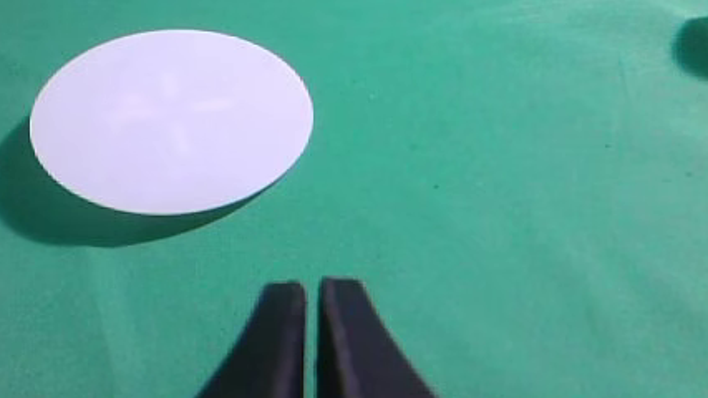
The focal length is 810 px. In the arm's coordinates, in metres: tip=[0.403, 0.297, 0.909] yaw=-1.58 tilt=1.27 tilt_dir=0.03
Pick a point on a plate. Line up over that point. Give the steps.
Plate: at (171, 120)
Spot straight below the gripper: below the image
Offset right in the image ~ -0.071 m
Offset up in the image ~ 0.195 m
Image right, in the arm's axes = (cos(yaw), sin(yaw)) = (cos(-1.58), sin(-1.58)) = (-0.009, -1.000)
Image up, in the arm's axes = (-sin(yaw), cos(yaw)) = (1.000, -0.009)
Move = offset right * image right + offset up * image up = -0.071 * (-0.009, -1.000) + 0.195 * (1.000, -0.009) = (0.196, 0.069) m
Target = tip + move = (0.403, 0.297) + (0.196, 0.069) = (0.599, 0.366) m
Length of the move = sqrt(0.196**2 + 0.069**2) = 0.208 m
Lined up already (within 0.02 m)? 0.208 >= 0.02, so no
